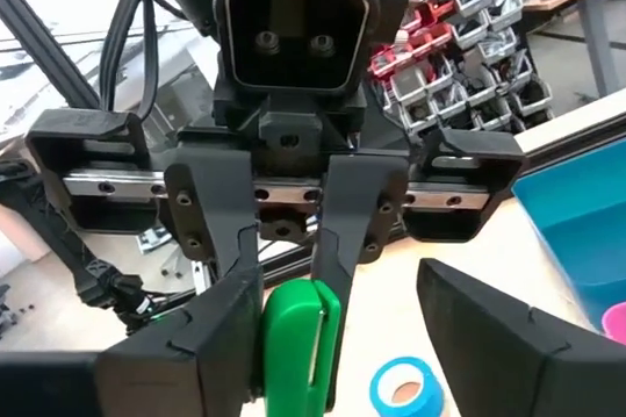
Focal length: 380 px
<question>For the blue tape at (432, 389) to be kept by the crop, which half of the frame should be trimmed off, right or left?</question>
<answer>Left.</answer>
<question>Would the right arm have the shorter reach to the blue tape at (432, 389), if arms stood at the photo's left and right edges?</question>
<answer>Yes.</answer>
